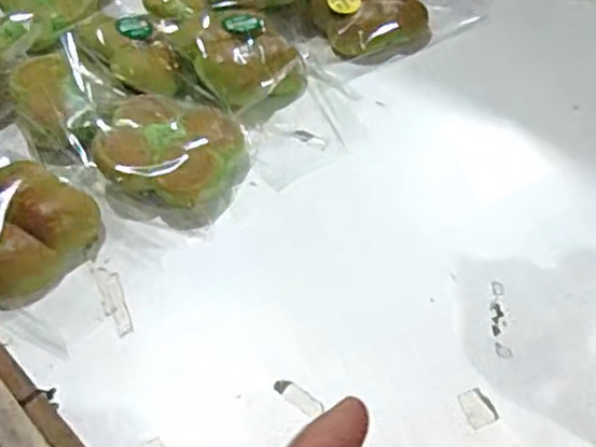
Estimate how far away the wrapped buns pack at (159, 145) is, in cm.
61.8
